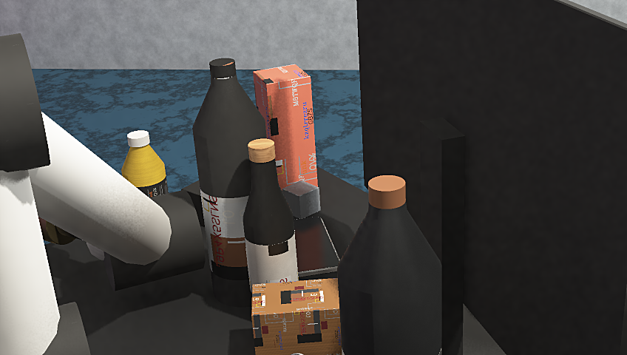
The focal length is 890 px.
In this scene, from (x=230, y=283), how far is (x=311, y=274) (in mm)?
123

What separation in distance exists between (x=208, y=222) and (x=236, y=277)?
0.079m

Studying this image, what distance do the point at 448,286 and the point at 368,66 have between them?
1.072ft

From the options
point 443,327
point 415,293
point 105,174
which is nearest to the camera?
point 415,293

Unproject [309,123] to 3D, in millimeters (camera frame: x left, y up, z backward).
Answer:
(6, 82, -1351)

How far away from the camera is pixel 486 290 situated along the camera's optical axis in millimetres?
894

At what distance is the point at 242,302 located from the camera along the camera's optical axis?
1.129 meters

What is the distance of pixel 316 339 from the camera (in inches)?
39.10

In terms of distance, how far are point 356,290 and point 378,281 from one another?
2.1 cm

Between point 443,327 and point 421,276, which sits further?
point 443,327

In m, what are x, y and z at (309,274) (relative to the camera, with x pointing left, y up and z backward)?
(0.005, -0.130, -1.188)

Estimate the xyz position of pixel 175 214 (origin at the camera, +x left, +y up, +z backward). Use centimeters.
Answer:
(16.9, -4.6, -109.0)

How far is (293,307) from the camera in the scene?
0.984 m

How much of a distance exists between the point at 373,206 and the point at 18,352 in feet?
1.024

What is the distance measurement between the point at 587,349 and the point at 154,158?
71.2 centimetres

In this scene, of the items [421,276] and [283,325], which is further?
[283,325]

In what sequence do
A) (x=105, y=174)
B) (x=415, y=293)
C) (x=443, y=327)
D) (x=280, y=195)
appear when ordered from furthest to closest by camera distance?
1. (x=280, y=195)
2. (x=443, y=327)
3. (x=105, y=174)
4. (x=415, y=293)

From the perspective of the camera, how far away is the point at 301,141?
1358 millimetres

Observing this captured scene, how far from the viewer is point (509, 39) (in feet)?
2.474

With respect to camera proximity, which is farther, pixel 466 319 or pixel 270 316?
pixel 466 319

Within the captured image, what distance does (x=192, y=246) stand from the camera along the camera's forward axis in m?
1.093

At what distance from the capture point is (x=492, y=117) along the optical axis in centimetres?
81.4

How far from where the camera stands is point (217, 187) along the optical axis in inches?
41.86
